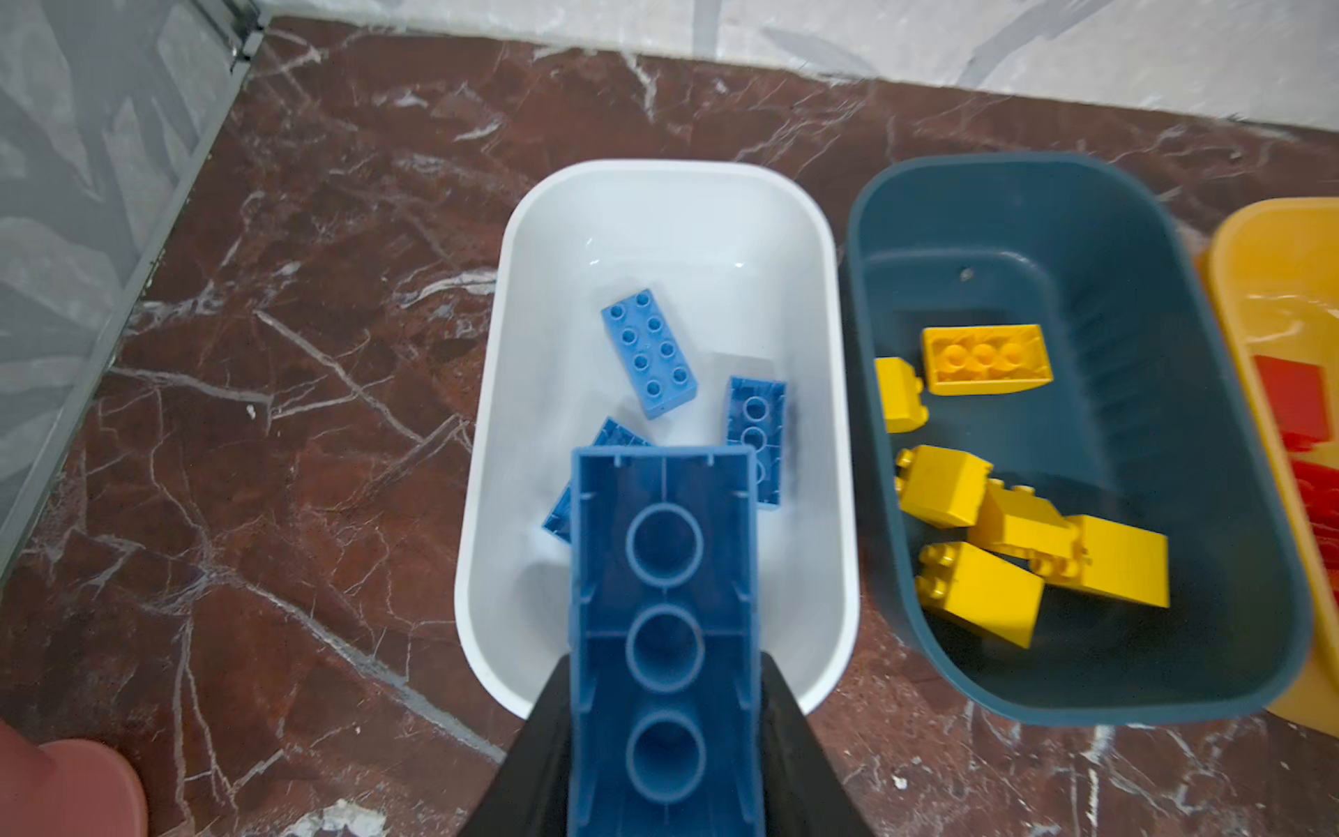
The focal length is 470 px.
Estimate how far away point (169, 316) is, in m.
0.297
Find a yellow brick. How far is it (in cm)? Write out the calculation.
Pixel: (973, 588)
Endpoints: (963, 626), (993, 555)
Span in pixels = √((993 − 963)² + (626 − 555)²) = 77 px
Actual span ≈ 3.4 cm
Distance from the camera = focal length × actual span / span in pixels = 470 × 3.4 / 77 = 20.8 cm
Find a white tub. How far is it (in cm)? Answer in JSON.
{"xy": [713, 234], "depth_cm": 27.7}
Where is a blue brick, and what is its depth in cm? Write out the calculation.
Pixel: (648, 350)
Endpoints: (624, 299), (675, 406)
Span in pixels = √((675 − 624)² + (406 − 299)²) = 119 px
Actual span ≈ 6.7 cm
Distance from the camera = focal length × actual span / span in pixels = 470 × 6.7 / 119 = 26.5 cm
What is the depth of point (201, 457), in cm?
27.3
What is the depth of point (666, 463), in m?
0.082
